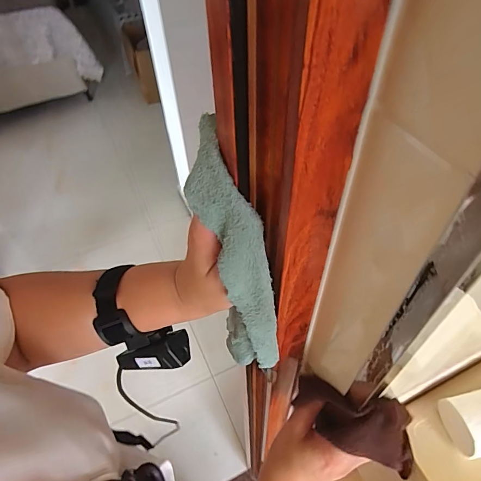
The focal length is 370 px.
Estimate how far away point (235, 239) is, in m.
0.264
